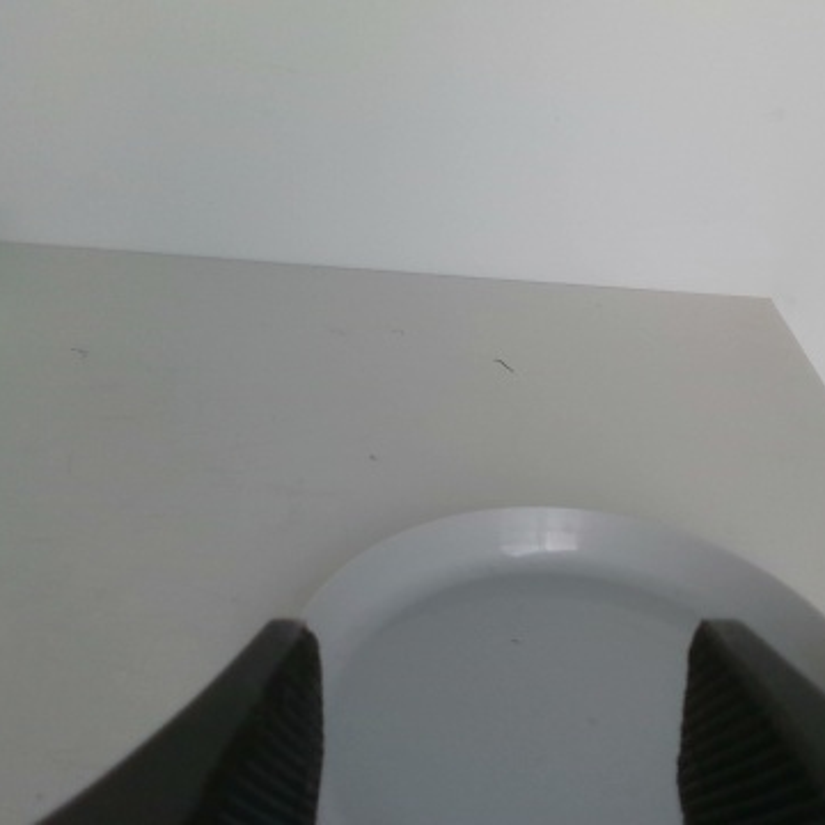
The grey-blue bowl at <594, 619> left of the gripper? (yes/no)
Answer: no
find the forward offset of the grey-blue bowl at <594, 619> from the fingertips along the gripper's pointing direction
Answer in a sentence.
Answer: The forward distance from the fingertips along the approach axis to the grey-blue bowl at <594, 619> is 218 mm.
